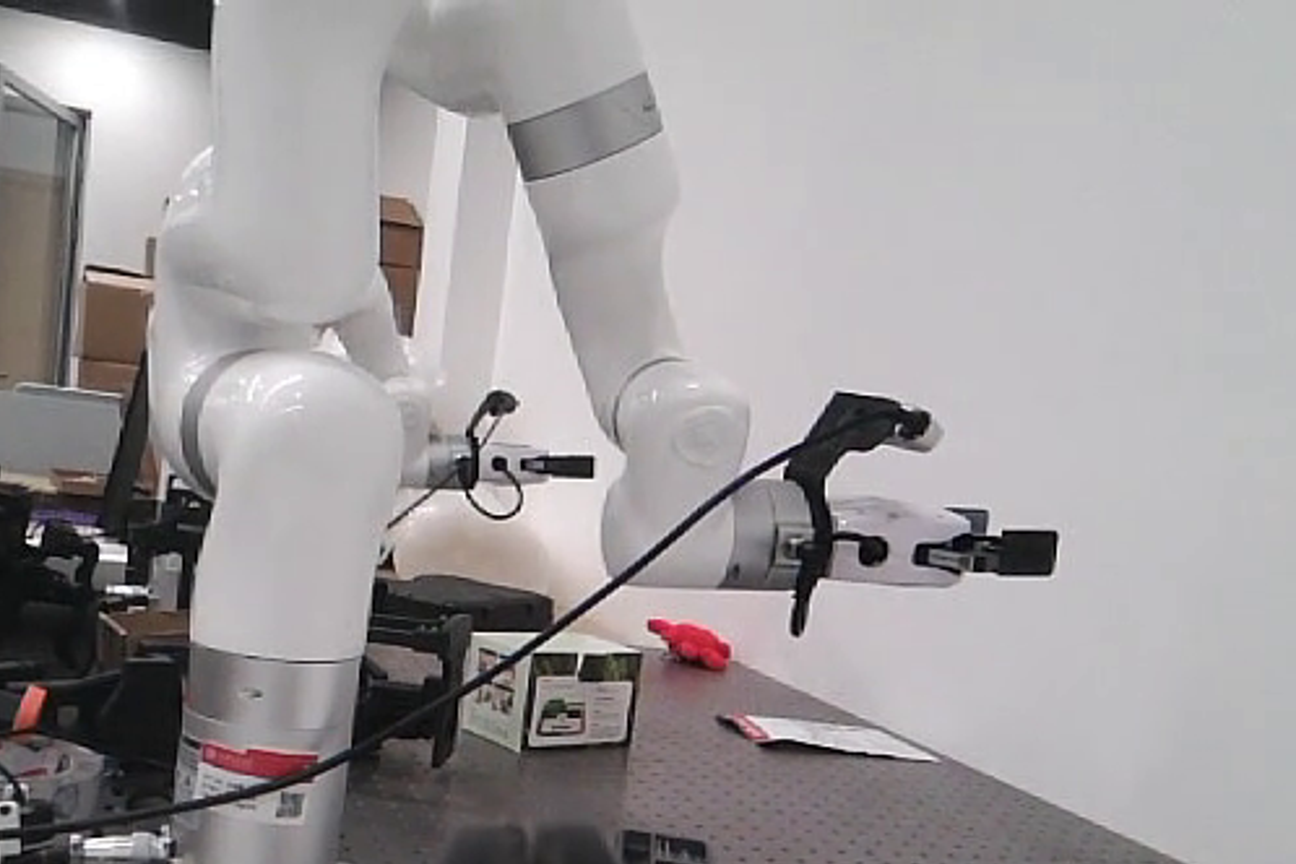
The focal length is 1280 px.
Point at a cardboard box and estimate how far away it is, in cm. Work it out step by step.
Pixel: (113, 297)
Edge pixels: (106, 359), (120, 272)
Apparent size = √((120 - 106)² + (359 - 272)²) = 88 px
Physical size ≈ 29.6 cm
Distance from the camera = focal length · physical size / apparent size = 1280 · 29.6 / 88 = 430.5 cm
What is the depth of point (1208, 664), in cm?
109.9
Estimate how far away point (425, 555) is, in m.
2.322
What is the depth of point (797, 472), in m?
0.842
